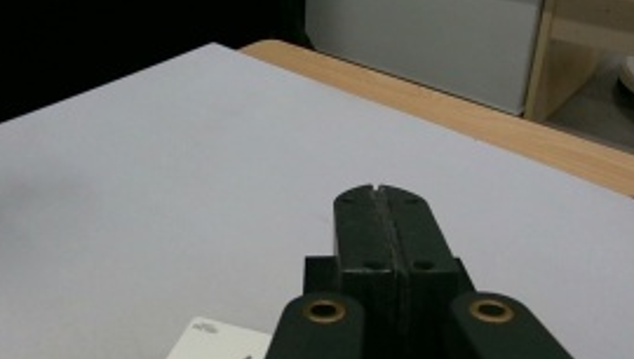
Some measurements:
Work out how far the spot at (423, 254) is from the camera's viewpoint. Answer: roughly 8.2 cm
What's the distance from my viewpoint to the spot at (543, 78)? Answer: roughly 151.6 cm
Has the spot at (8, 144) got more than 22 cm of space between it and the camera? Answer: yes
